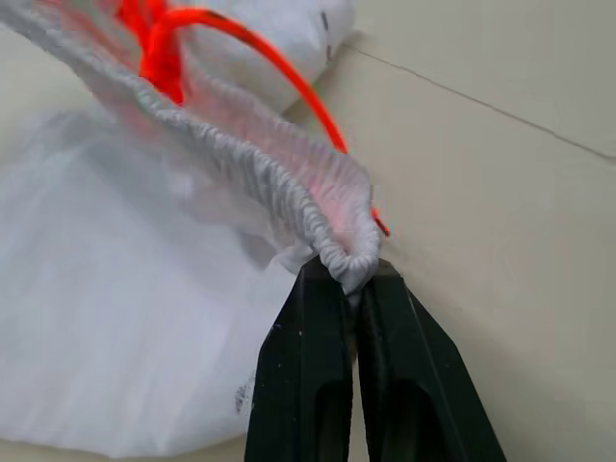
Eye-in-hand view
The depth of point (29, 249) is 8.4 inches.
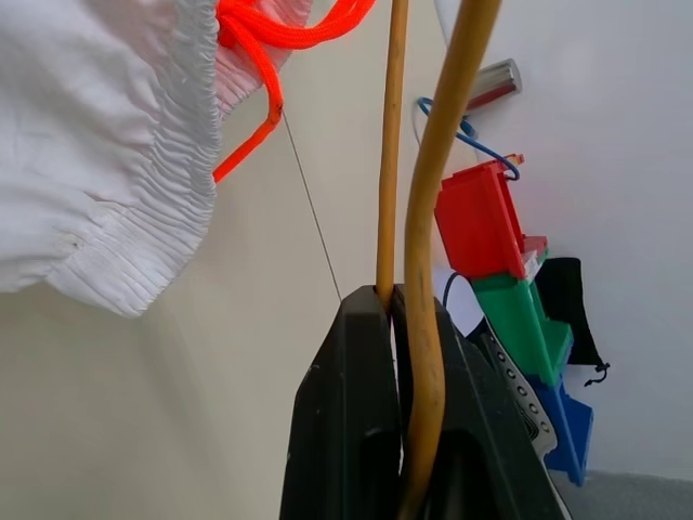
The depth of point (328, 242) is 12.4 inches.
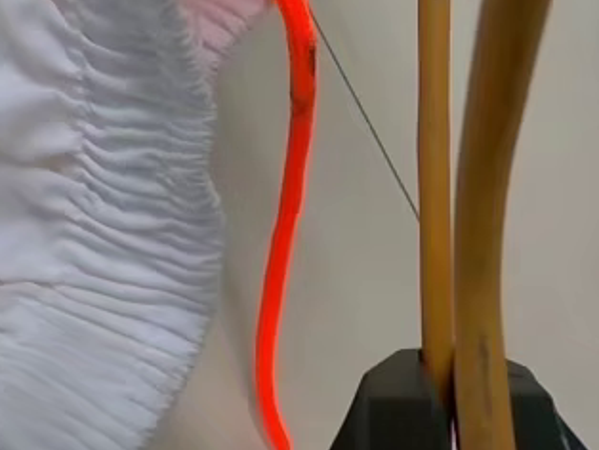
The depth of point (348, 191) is 9.9 inches.
